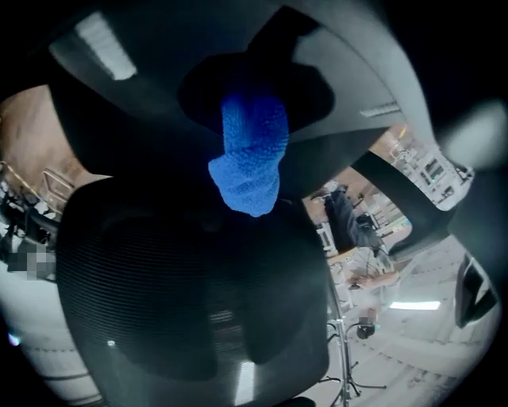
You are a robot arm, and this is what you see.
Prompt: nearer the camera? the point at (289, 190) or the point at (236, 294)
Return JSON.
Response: {"estimate": "point at (236, 294)"}

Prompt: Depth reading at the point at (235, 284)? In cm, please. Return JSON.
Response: {"estimate_cm": 13.1}

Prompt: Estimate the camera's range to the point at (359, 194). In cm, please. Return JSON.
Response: {"estimate_cm": 163.9}

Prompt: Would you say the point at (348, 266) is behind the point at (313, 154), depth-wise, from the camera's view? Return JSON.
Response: {"estimate": true}

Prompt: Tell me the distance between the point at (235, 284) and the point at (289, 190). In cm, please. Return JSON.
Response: {"estimate_cm": 20.5}

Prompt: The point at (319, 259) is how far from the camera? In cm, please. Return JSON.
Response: {"estimate_cm": 21.1}

